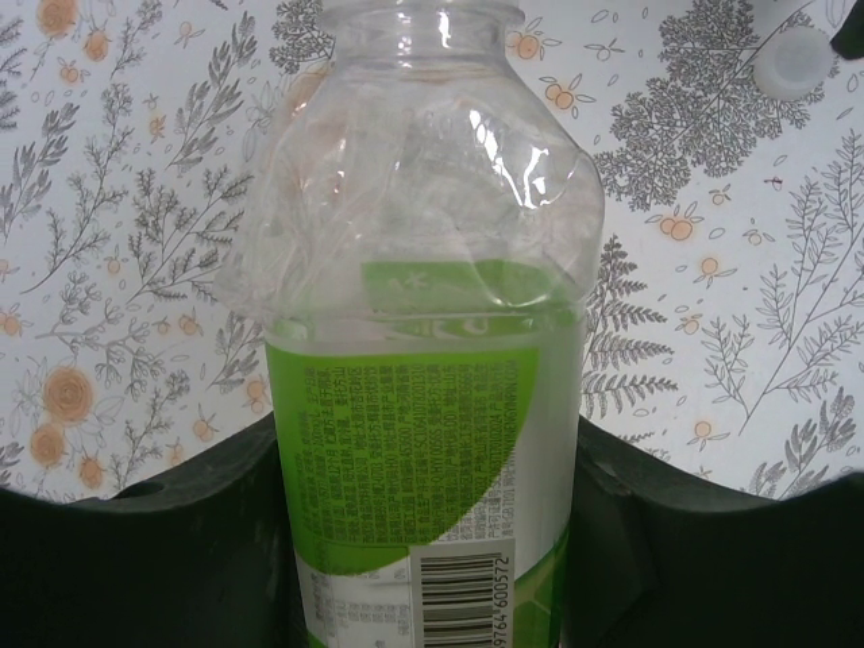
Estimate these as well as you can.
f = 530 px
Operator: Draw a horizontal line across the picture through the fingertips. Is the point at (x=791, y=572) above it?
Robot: No.
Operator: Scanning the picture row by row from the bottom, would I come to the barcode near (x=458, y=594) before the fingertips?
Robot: Yes.
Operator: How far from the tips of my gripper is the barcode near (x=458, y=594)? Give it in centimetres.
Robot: Distance is 6.9 cm.
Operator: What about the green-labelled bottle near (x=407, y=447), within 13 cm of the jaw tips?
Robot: Yes
